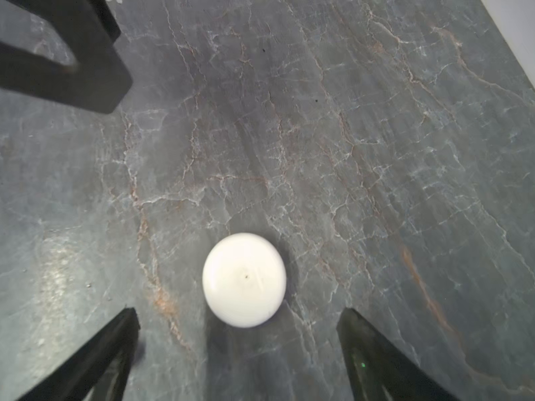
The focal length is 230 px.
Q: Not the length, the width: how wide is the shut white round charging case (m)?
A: about 0.049 metres
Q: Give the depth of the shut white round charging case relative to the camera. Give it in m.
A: about 0.129 metres
